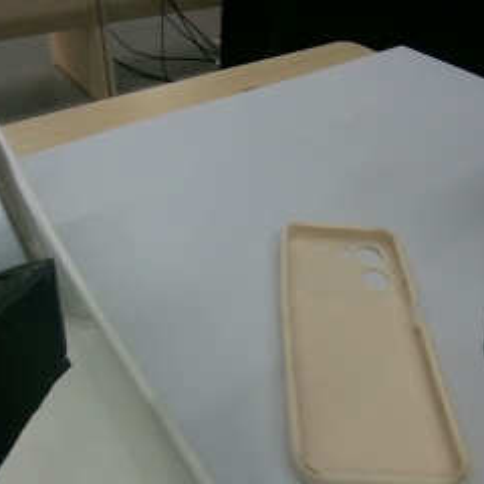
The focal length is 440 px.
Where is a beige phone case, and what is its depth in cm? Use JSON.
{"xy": [374, 432], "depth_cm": 21.4}
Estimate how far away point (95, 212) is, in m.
0.316
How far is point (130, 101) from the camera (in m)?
0.485
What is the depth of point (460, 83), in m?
0.528
